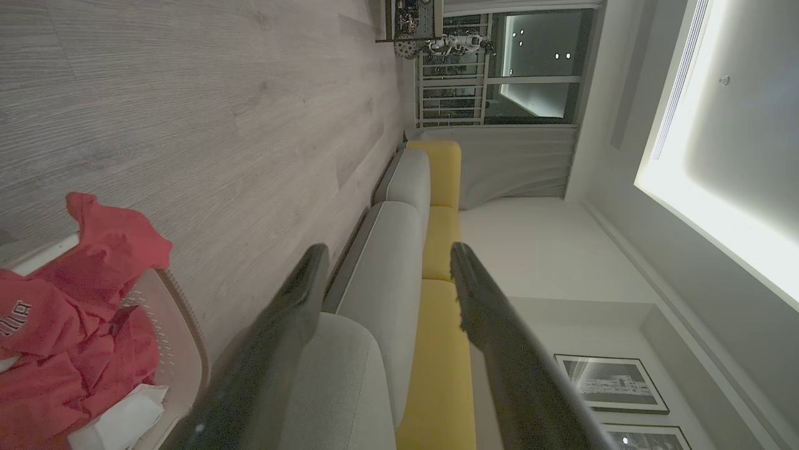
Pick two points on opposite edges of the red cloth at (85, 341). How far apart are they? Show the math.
Actual span ~ 23.5 cm
Opposite edges: (85, 194), (85, 424)
Span in pixels = 424 - 194 = 230 px
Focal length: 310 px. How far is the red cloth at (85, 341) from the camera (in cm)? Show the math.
Depth = focal length * actual span / span in pixels = 310 * 23.5 / 230 = 31.7 cm
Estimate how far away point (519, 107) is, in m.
3.86
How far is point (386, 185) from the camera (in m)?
2.12
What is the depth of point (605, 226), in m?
3.35
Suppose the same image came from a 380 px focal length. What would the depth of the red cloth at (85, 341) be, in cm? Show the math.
Depth = focal length * actual span / span in pixels = 380 * 23.5 / 230 = 38.8 cm
